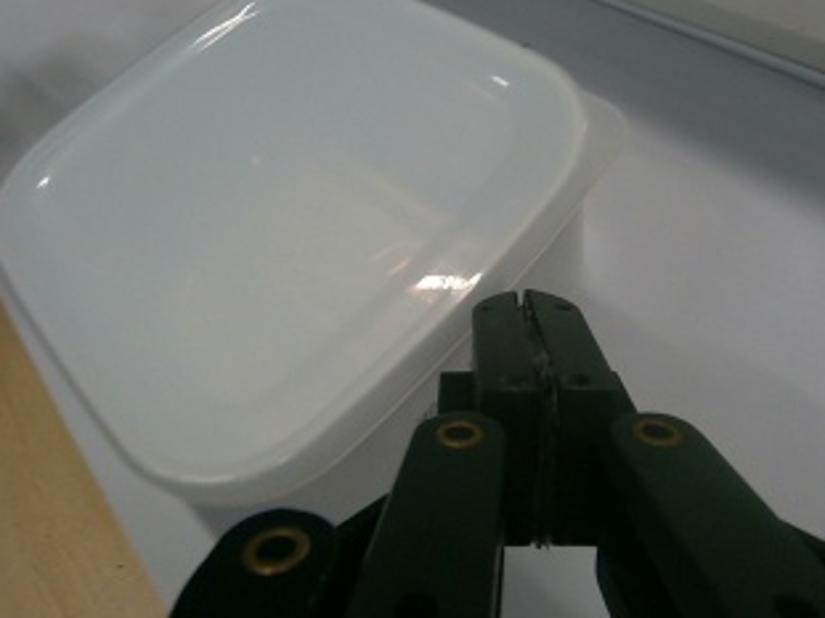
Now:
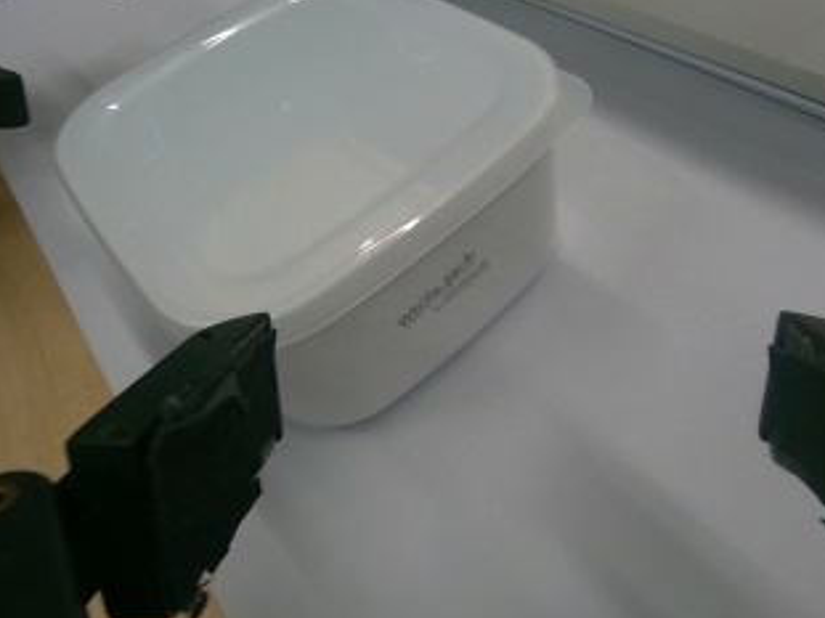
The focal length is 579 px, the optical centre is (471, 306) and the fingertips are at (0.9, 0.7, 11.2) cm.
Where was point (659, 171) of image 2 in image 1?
[682, 175]
